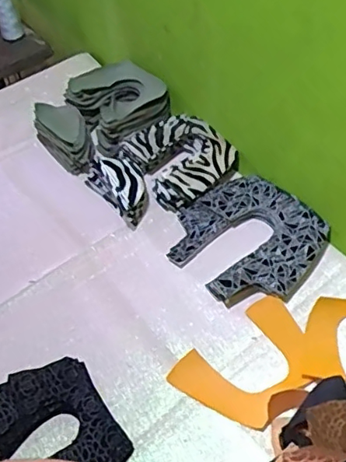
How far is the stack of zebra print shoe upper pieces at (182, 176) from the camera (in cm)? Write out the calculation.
Opposite edges: (157, 202), (229, 142)
Physical span ≈ 14.7 cm
Span in the image = √((229 - 157)² + (202 - 142)²) = 94 px
Focal length ≈ 560 px
Depth = focal length · physical span / span in the image = 560 · 14.7 / 94 = 87.6 cm
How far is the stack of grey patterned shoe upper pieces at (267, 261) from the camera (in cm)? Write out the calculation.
Opposite edges: (183, 209), (292, 296)
Physical span ≈ 19.5 cm
Span in the image = √((292 - 183)² + (296 - 209)²) = 139 px
Depth = focal length · physical span / span in the image = 560 · 19.5 / 139 = 78.6 cm
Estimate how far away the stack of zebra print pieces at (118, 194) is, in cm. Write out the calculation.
Opposite edges: (93, 159), (146, 210)
Physical span ≈ 11.1 cm
Span in the image = √((146 - 93)² + (210 - 159)²) = 74 px
Depth = focal length · physical span / span in the image = 560 · 11.1 / 74 = 84.0 cm
